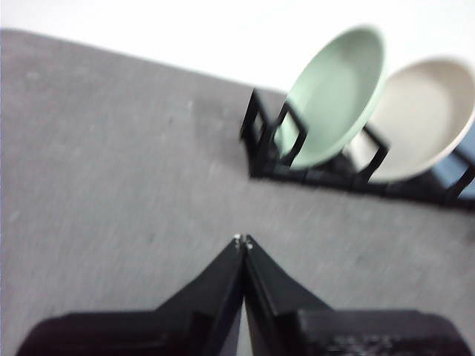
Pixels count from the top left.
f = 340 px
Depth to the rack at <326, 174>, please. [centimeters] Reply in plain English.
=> The rack at <326, 174> has a depth from the camera of 45.9 cm.
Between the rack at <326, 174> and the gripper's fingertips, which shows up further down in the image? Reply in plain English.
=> The gripper's fingertips are further down in the image.
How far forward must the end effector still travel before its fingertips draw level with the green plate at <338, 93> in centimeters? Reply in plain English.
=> Looking down the gripper's axis, the fingertips are behind the green plate at <338, 93> by 36.8 cm.
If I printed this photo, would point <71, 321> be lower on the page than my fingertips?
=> Yes.
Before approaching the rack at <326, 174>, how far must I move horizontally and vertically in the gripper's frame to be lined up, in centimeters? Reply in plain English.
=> The in-plane displacement from the gripper axis to the rack at <326, 174> amounts to 11.4 cm right and 8.4 cm down.
